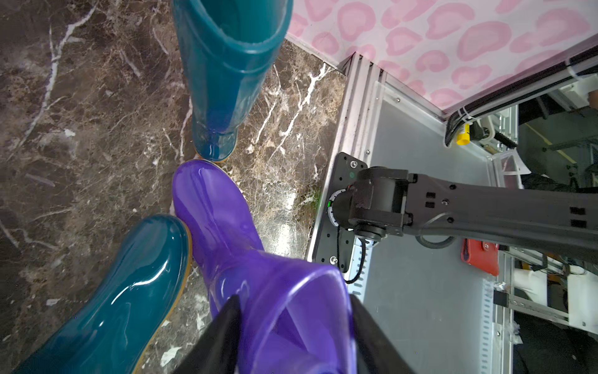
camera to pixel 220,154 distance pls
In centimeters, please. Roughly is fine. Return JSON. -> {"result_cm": 28}
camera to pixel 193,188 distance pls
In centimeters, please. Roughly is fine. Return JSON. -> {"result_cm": 27}
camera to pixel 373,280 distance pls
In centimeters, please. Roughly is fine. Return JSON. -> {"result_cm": 40}
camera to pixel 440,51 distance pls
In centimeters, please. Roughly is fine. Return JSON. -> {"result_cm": 41}
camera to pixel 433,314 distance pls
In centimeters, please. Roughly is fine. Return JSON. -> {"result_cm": 44}
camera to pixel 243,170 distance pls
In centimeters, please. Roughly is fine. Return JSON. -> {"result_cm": 34}
